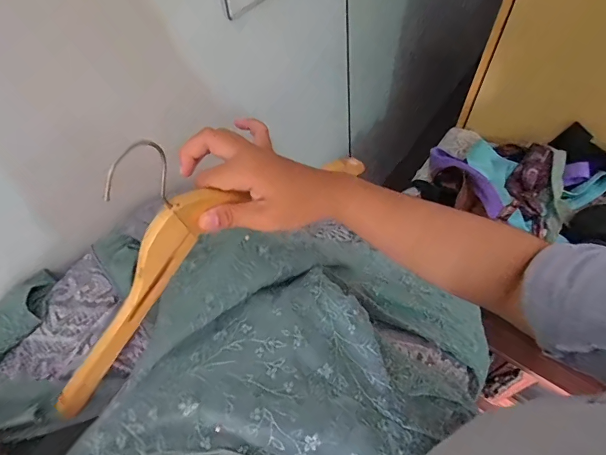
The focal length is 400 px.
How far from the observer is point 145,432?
1.243ft

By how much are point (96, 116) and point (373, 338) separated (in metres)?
0.440

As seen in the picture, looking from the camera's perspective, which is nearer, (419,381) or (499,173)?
(419,381)

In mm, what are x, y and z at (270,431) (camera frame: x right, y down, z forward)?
(-32, 202, 394)

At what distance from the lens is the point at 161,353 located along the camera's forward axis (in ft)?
1.366

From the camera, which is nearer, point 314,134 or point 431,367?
point 431,367

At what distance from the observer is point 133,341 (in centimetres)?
42.8

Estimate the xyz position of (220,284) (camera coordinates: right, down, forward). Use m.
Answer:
(-0.094, 0.065, 0.454)

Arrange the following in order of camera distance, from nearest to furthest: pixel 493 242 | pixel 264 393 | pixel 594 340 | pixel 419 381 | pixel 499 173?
pixel 594 340, pixel 493 242, pixel 264 393, pixel 419 381, pixel 499 173

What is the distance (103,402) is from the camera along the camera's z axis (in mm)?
399

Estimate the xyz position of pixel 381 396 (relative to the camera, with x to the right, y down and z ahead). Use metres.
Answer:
(0.087, 0.187, 0.442)

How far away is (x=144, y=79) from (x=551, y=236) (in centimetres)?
77.3

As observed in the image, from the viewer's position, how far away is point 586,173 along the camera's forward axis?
83.1 centimetres

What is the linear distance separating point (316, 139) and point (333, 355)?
62.6cm

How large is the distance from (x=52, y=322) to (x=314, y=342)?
28.0 centimetres

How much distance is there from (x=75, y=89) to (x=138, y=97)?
0.074m

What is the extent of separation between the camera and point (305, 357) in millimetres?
442

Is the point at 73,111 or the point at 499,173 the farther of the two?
the point at 499,173

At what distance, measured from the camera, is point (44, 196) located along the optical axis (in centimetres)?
49.0

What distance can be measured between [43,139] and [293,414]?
43.7 cm

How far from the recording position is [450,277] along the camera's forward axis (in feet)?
1.163

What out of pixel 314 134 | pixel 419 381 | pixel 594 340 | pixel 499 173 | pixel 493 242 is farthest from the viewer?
pixel 314 134

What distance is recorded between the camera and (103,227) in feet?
1.707
